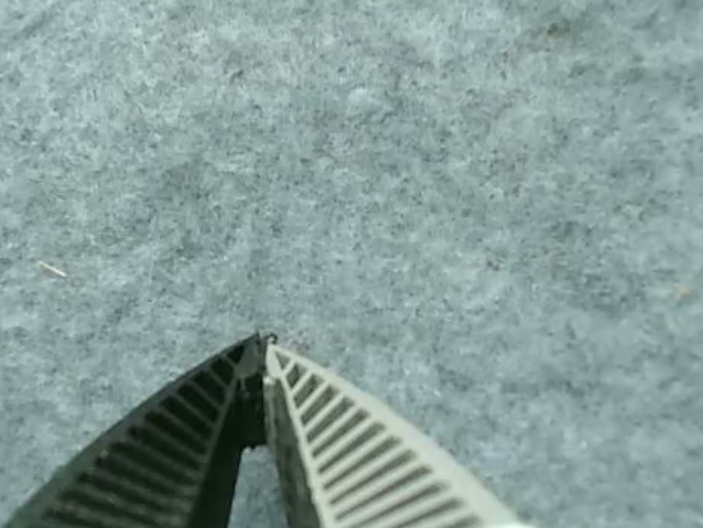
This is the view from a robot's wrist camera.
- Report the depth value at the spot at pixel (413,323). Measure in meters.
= 0.135
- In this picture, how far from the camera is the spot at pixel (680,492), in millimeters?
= 133
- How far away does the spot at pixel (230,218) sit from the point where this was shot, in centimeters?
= 13.6
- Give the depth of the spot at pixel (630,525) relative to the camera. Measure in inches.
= 5.2
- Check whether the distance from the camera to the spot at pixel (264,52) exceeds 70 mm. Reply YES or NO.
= YES
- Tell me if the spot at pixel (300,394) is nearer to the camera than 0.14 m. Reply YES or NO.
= YES
